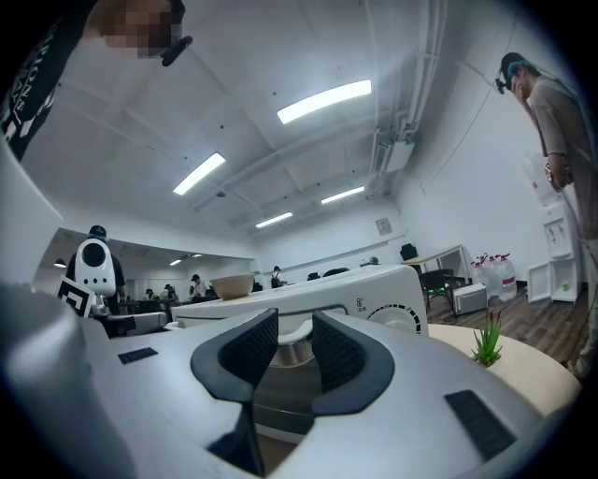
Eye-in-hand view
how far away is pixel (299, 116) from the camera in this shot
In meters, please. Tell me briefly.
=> From the viewpoint of this photo, pixel (299, 116) is 1.40 m away.
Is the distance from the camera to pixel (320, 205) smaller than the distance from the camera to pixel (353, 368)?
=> no
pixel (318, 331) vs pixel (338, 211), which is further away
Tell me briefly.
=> Of pixel (318, 331) and pixel (338, 211), the camera is farther from pixel (338, 211).
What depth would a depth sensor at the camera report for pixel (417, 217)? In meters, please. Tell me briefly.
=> The estimated depth of pixel (417, 217) from the camera is 3.00 m.
